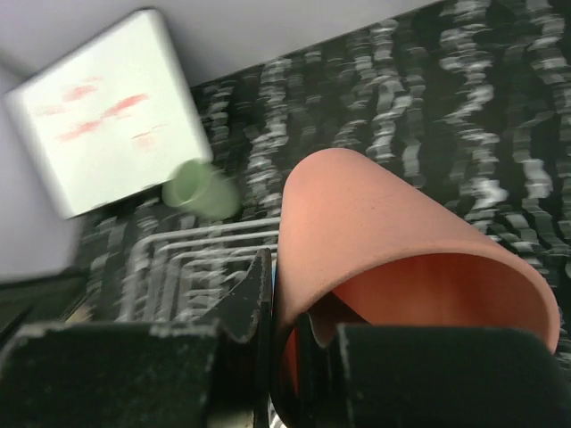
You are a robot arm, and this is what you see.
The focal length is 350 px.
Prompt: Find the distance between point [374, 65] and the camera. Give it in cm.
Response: Its depth is about 58.1 cm.

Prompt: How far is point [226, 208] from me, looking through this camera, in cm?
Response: Roughly 58.0 cm.

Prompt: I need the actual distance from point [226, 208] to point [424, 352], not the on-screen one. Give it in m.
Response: ~0.562 m

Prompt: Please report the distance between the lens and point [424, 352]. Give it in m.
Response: 0.032 m from the camera.

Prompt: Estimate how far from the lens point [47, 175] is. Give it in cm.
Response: About 77.1 cm.

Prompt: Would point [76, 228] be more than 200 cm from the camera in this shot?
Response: no

